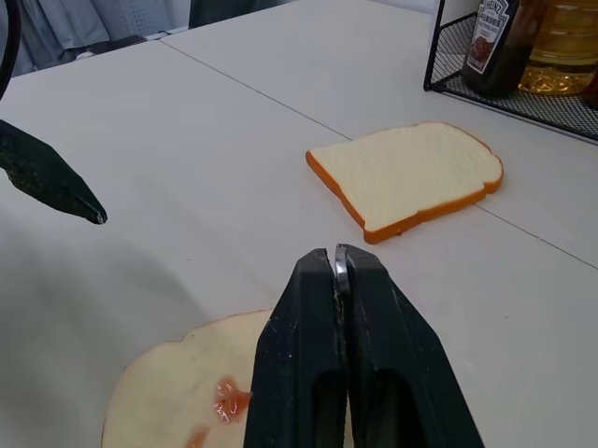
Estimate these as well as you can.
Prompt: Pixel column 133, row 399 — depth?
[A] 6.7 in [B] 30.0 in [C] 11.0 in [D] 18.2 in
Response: A

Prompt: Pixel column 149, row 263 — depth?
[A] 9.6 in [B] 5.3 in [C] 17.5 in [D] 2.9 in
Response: A

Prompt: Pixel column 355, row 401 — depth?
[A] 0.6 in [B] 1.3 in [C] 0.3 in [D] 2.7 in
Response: D

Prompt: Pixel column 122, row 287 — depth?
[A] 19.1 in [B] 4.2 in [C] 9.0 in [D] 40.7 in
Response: C

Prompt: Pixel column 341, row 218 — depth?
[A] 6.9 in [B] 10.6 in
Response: B

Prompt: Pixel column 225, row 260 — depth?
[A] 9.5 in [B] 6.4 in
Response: A

